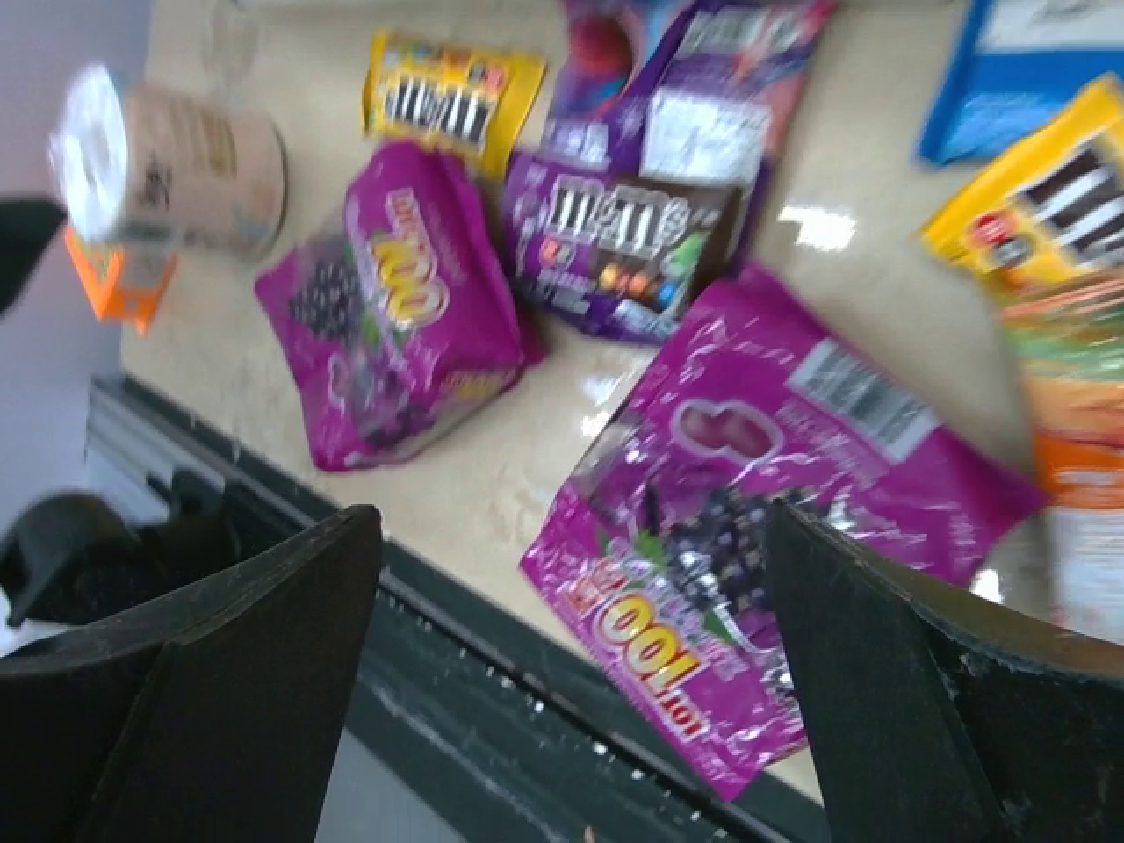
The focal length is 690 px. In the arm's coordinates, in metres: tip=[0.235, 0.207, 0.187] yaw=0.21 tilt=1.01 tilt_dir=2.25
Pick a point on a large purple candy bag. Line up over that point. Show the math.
Large purple candy bag: at (756, 408)
Spot straight below the gripper: (774, 477)
Offset right in the picture: about -0.005 m
Offset up in the picture: about 0.025 m
Picture right, in the arm's axes = (cos(yaw), sin(yaw)) = (cos(0.21), sin(0.21)) = (0.978, 0.208)
Picture up, in the arm's axes = (-sin(yaw), cos(yaw)) = (-0.208, 0.978)
Move = offset right * picture right + offset up * picture up = -0.005 * (0.978, 0.208) + 0.025 * (-0.208, 0.978) = (-0.010, 0.023) m
New position = tip + move = (0.235, 0.207) + (-0.010, 0.023) = (0.225, 0.230) m
Length of the move = sqrt((-0.010)^2 + 0.023^2) = 0.025 m
Lined up before the move (within 0.02 m)? 0.025 >= 0.02, so no
